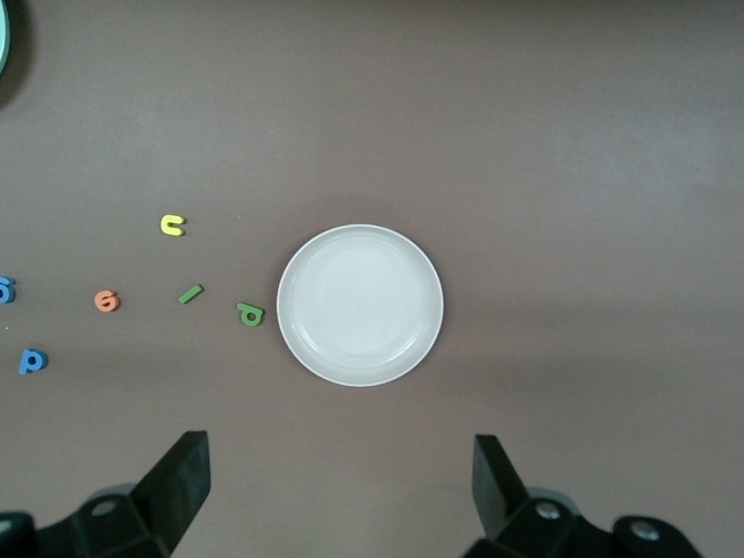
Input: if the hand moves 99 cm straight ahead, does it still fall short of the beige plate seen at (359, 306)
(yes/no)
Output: no
